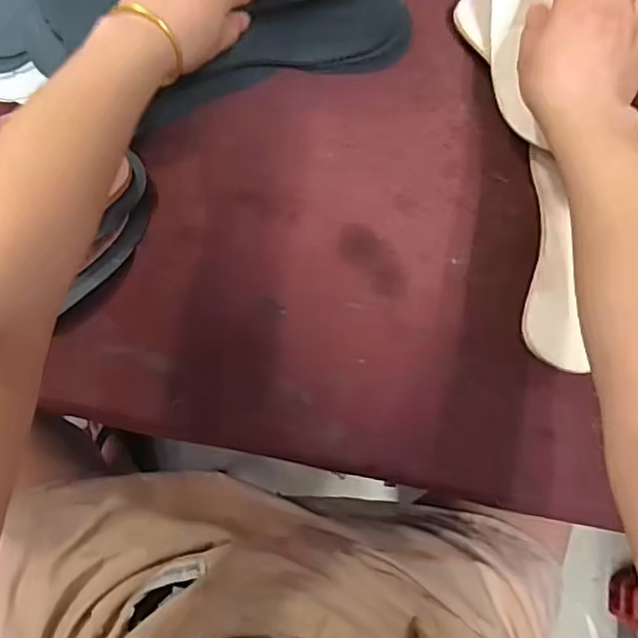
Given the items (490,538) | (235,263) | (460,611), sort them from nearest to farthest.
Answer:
1. (235,263)
2. (460,611)
3. (490,538)

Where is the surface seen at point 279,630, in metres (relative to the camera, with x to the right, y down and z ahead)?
(-0.030, 0.194, 0.394)

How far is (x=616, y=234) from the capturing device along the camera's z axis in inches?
13.09

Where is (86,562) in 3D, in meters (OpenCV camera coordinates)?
(-0.198, 0.202, 0.488)

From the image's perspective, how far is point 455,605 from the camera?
0.510 meters

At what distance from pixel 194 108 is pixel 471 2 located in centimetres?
25.4

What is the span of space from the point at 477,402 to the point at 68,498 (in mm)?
351

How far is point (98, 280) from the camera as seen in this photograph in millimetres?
422

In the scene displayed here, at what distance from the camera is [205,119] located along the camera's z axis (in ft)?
1.526

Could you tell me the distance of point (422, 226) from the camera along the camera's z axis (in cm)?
47.5

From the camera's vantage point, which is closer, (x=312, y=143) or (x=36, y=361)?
(x=36, y=361)

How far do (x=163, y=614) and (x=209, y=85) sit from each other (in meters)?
0.409

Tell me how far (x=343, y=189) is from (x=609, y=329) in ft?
0.725

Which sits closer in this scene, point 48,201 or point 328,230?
point 48,201

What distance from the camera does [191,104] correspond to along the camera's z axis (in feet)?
1.515

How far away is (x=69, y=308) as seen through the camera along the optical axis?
1.345ft

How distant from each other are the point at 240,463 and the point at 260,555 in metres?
0.592

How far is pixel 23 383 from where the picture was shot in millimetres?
230

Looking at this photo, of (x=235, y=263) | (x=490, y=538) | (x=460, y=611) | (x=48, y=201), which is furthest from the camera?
(x=490, y=538)

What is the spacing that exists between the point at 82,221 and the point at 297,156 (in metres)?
0.248

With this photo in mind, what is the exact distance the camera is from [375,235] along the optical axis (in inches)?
18.41

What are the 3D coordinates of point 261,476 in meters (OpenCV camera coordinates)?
(-0.111, 0.276, 1.071)

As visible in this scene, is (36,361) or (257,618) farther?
(257,618)
